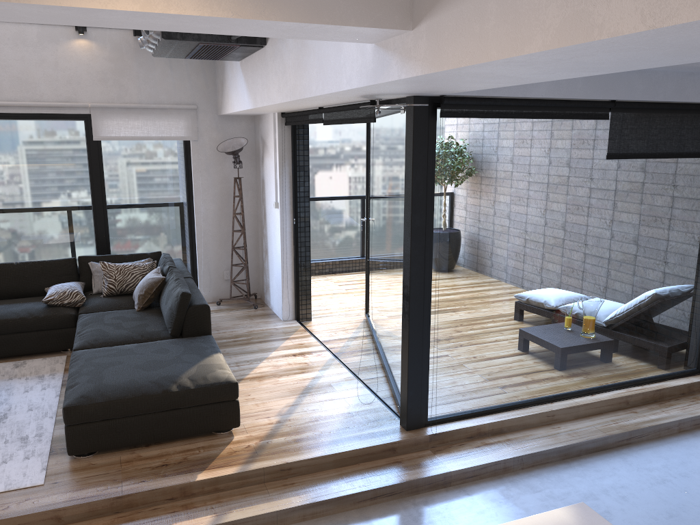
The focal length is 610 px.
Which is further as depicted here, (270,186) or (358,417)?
(270,186)

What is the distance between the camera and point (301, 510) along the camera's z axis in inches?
128

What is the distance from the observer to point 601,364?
4406 millimetres

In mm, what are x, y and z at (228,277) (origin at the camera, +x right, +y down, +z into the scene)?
(-1371, 68, 6848)

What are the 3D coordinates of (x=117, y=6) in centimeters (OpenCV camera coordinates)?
(-75, -85, 194)

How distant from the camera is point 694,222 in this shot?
14.6 feet

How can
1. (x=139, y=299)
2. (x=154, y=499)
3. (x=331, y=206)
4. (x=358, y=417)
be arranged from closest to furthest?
(x=154, y=499) < (x=358, y=417) < (x=139, y=299) < (x=331, y=206)

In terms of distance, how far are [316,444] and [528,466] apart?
133cm

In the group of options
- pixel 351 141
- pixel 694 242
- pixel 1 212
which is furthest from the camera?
pixel 351 141

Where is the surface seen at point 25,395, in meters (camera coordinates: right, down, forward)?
(-2.34, 0.89, 4.37)

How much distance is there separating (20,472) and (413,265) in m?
2.51

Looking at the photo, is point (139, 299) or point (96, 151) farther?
point (96, 151)

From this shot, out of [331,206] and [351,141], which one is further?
[351,141]

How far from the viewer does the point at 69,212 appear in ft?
20.4

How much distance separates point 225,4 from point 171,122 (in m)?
4.53

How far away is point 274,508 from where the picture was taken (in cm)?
321

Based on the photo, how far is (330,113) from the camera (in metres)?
4.58

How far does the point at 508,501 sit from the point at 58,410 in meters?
3.00

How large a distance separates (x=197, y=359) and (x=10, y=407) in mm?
1368

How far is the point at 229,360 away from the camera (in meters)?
5.07

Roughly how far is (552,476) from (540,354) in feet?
2.74

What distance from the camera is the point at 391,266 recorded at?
4.54m

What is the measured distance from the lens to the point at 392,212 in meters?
4.46
